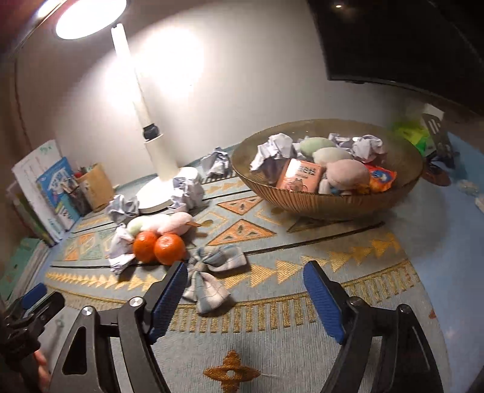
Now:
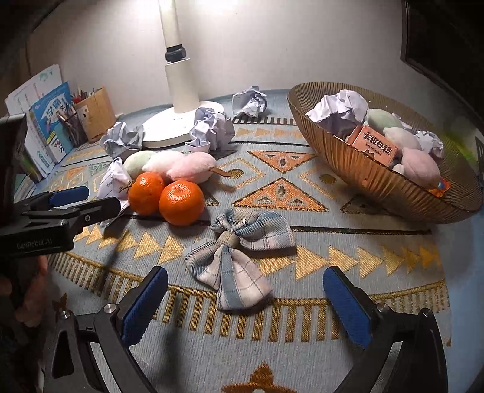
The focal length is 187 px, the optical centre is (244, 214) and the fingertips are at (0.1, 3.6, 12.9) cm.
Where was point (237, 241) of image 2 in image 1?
[206, 267]
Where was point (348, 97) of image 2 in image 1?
[274, 142]
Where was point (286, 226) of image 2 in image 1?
[239, 252]
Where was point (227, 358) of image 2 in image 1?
[205, 347]
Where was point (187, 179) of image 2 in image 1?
[171, 232]
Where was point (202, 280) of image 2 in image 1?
[185, 296]
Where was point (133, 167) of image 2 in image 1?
[134, 229]
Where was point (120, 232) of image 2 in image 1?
[130, 277]
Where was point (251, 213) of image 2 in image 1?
[215, 247]
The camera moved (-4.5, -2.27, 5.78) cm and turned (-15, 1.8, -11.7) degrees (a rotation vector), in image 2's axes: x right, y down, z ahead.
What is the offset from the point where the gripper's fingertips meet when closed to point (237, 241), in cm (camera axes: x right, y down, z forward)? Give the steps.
Same point in image 1: (206, 267)
Lens distortion: small
Corrected for the turn = (206, 267) rotated by (15, -1.8, 11.7) degrees = (196, 208)
Parallax in x = 196 - 237 = -41 px
Pixels from centre = 196 - 244 = -48 px
Depth = (focal length * move right - pixels from centre * move ahead) / parallax = (187 * (-4.5) - (-48) * 5.78) / (-41) = (-841.5 - (-277.44)) / (-41) = -564.06 / (-41) = 13.8 cm
Right of the camera = (x - centre x) * depth / focal length = (237 - 244) * 13.8 / 187 = -0.5 cm
Down from the camera = (y - centre y) * depth / focal length = (241 - 214) * 13.8 / 187 = 2.0 cm
Offset = (right, down, depth) - fingertips = (-0.5, 2.0, 13.8) - (0.1, 3.6, 12.9) = (-0.6, -1.6, 0.9) cm
Between the fingers? maybe
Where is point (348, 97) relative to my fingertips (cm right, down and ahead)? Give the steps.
Same point in image 1: (274, 142)
Lens distortion: too large to triangulate
Depth ~ 13.2 cm
Right of the camera ~ 9.9 cm
Down from the camera ~ -11.1 cm
Offset = (right, down, depth) - fingertips = (9.9, -11.1, 13.2) - (0.1, 3.6, 12.9) = (9.8, -14.7, 0.3) cm
Between the fingers? no
